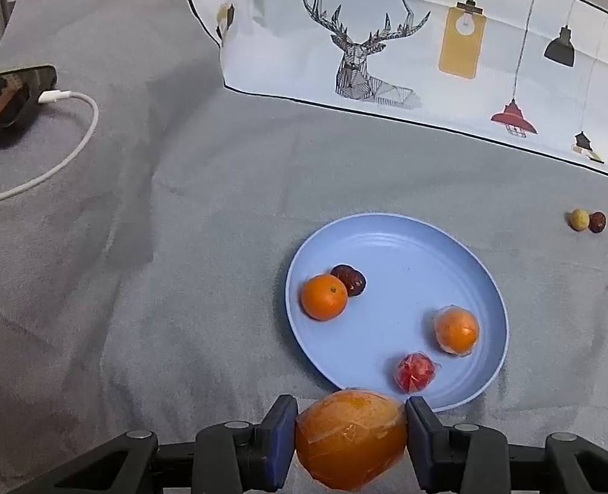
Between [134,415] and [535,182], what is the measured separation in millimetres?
543

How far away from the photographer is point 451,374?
0.348 meters

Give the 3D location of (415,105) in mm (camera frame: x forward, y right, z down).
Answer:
(607, 154, -205)

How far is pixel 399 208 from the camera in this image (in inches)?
18.63

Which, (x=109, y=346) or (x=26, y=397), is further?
(x=109, y=346)

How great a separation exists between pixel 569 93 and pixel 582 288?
14.89 inches

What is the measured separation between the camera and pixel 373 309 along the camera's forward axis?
0.384 metres

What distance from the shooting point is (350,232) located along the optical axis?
1.383 ft

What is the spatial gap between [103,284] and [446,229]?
0.341 m

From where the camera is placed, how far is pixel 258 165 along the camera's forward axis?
481 millimetres

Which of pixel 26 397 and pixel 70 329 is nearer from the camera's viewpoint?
pixel 26 397

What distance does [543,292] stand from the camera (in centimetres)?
42.5

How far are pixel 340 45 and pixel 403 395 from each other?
1.664 ft

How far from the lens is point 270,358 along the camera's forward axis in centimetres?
34.1

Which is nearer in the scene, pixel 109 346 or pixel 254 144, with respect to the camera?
pixel 109 346

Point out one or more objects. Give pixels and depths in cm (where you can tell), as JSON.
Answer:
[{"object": "dark date", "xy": [351, 279], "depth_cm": 38.2}, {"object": "blue plate", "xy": [410, 263], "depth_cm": 42.0}, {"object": "white charging cable", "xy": [38, 180]}, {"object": "printed deer-pattern sheet", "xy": [488, 52], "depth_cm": 61.1}, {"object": "red wrapped fruit", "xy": [416, 373], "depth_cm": 32.8}]

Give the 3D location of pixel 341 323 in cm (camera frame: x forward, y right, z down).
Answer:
(37.1, 3.1, 6.4)

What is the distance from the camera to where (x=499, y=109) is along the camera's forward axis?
624 millimetres
